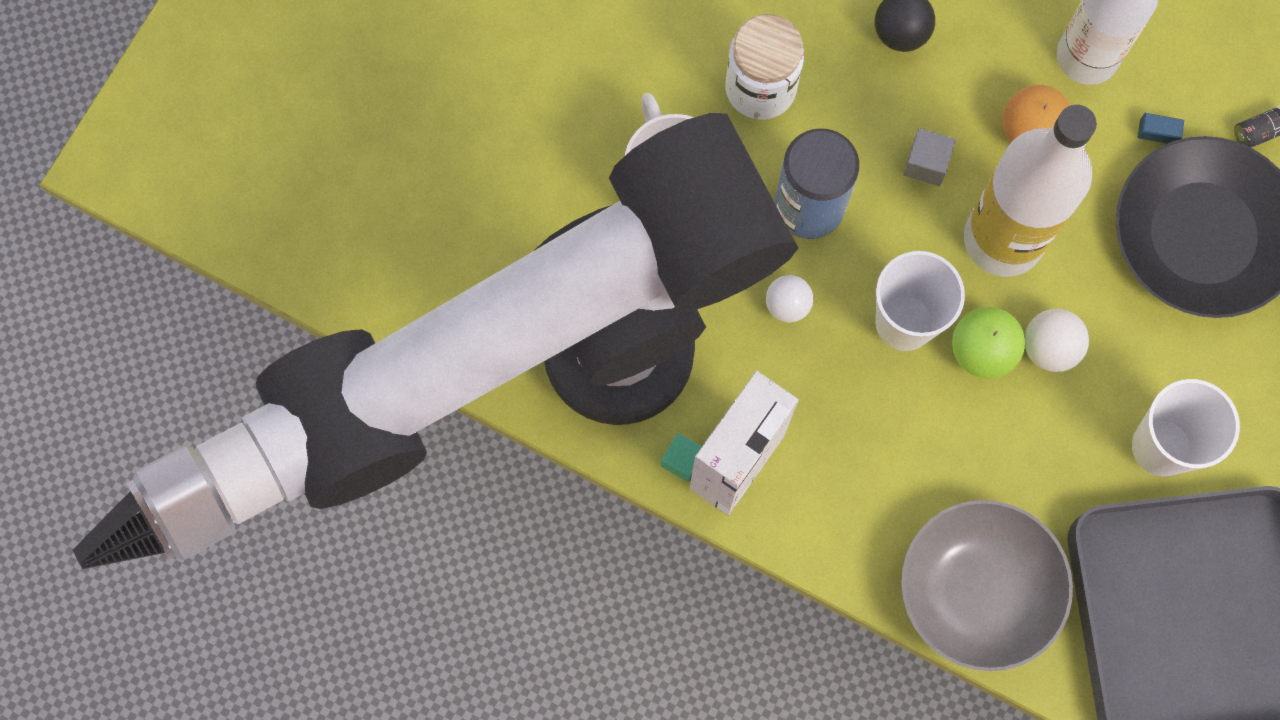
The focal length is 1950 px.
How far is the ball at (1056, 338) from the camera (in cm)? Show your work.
Physical size ≈ 5.5 cm
Edges: (1034, 362), (1078, 317)
Size in the image = √((1078 - 1034)² + (362 - 317)²) = 63 px
Depth = focal length · physical size / size in the image = 1950 · 5.5 / 63 = 170.2 cm
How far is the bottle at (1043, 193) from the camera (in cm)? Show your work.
Physical size ≈ 7.4 cm
Edges: (998, 163), (1072, 213)
Size in the image = √((1072 - 998)² + (213 - 163)²) = 89 px
Depth = focal length · physical size / size in the image = 1950 · 7.4 / 89 = 162.1 cm
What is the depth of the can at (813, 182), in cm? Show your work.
Physical size ≈ 6.3 cm
Edges: (781, 172), (850, 195)
Size in the image = √((850 - 781)² + (195 - 172)²) = 73 px
Depth = focal length · physical size / size in the image = 1950 · 6.3 / 73 = 168.3 cm
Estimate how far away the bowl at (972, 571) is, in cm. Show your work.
Physical size ≈ 14.8 cm
Edges: (925, 524), (1048, 647)
Size in the image = √((1048 - 925)² + (647 - 524)²) = 174 px
Depth = focal length · physical size / size in the image = 1950 · 14.8 / 174 = 165.9 cm
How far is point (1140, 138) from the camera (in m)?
1.82
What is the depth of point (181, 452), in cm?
156.5
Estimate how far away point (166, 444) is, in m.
2.68
